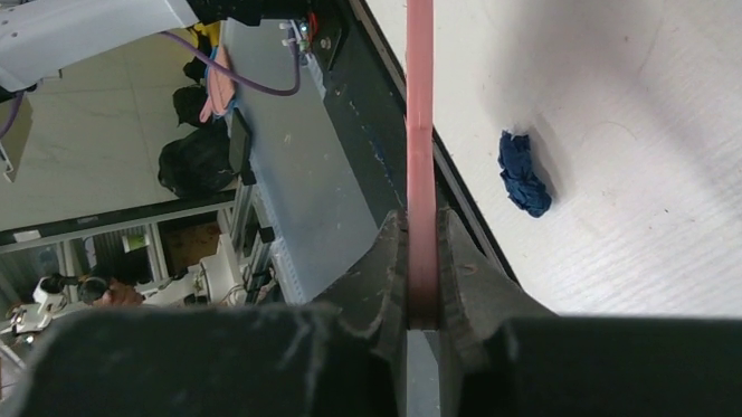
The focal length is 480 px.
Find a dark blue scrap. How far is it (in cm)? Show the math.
Pixel: (525, 187)
Endpoints: (505, 130), (537, 217)
Apparent span = √((537 - 505)² + (217 - 130)²) = 93 px
Actual span ≈ 6.3 cm
Distance = focal length × actual span / apparent span = 480 × 6.3 / 93 = 32.5 cm
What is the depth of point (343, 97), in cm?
54.8
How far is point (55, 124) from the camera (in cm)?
258.5
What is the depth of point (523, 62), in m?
0.317
